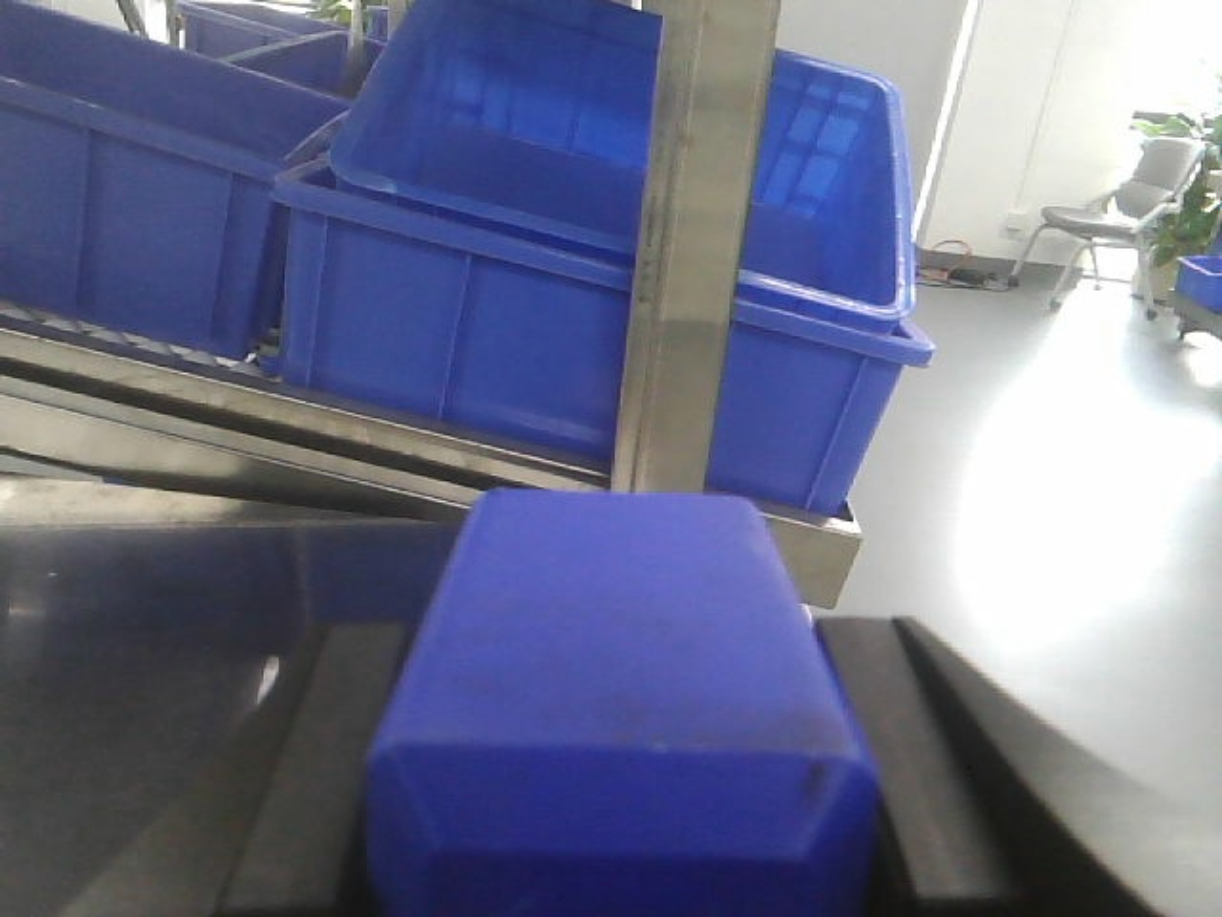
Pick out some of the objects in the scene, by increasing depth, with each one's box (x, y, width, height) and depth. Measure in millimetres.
blue plastic bin: [275, 166, 659, 348], 652 mm
blue plastic bin: [0, 0, 346, 357], 674 mm
blue plastic bin: [330, 0, 585, 331], 877 mm
blue plastic bin: [225, 31, 159, 63], 1089 mm

